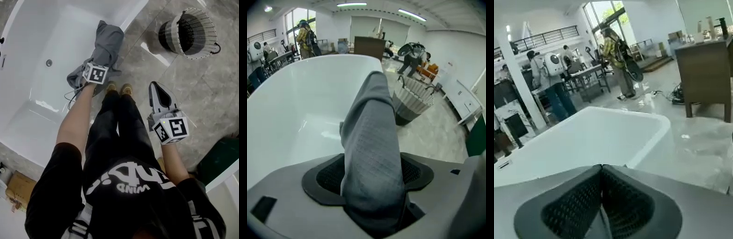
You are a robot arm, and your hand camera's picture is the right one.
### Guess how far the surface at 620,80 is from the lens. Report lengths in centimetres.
I'd say 258.2 centimetres.

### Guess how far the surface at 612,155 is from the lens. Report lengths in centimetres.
I'd say 93.8 centimetres.

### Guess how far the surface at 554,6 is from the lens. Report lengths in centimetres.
I'd say 253.2 centimetres.

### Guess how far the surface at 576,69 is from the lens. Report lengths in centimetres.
I'd say 330.5 centimetres.

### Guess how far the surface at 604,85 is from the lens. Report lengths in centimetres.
I'd say 376.7 centimetres.

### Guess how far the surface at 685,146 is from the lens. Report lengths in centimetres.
I'd say 114.2 centimetres.

